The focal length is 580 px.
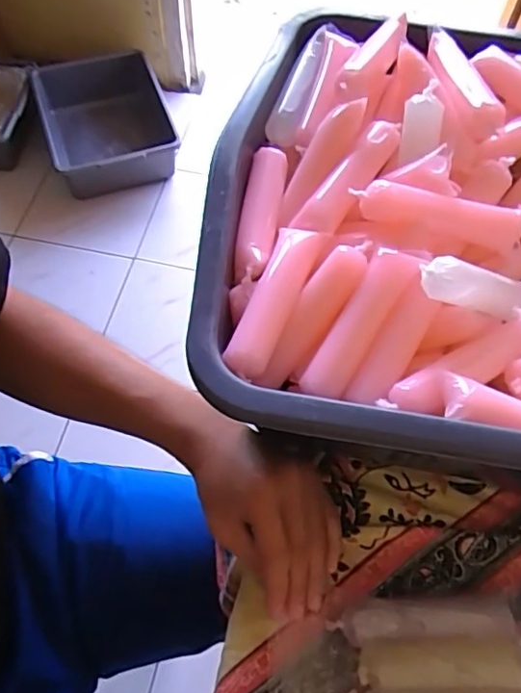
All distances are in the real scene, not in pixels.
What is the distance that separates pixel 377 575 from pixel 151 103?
5.026ft

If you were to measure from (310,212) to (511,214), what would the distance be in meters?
0.134

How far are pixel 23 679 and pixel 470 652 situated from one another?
32.7 centimetres

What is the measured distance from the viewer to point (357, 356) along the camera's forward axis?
1.146ft

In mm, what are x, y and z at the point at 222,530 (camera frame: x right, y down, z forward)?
(-25, 123, 384)

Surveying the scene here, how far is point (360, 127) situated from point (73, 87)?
1.485 metres

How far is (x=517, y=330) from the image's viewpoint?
37.8 cm

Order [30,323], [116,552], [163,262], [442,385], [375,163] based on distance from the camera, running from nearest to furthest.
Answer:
[442,385] → [375,163] → [30,323] → [116,552] → [163,262]

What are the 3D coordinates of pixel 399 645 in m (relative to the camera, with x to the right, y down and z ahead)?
(0.088, 0.191, 0.366)

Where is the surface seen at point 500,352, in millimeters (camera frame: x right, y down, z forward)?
(153, 4, 375)

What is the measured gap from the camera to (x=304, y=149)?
16.76 inches

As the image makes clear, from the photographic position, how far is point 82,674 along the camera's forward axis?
50.4cm

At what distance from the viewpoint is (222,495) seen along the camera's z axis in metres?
0.380

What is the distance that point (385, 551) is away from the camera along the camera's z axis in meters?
0.412

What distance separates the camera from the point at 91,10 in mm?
1622

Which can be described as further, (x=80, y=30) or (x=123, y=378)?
(x=80, y=30)

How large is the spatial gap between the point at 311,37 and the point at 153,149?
105.2 centimetres

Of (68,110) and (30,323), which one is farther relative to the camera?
(68,110)

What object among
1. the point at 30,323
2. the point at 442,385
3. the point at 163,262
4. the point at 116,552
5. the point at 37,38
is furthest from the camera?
the point at 37,38

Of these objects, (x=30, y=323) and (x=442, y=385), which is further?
(x=30, y=323)

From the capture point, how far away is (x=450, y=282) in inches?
13.23

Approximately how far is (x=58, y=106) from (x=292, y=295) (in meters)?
1.562

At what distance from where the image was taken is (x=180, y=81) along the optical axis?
5.687 feet
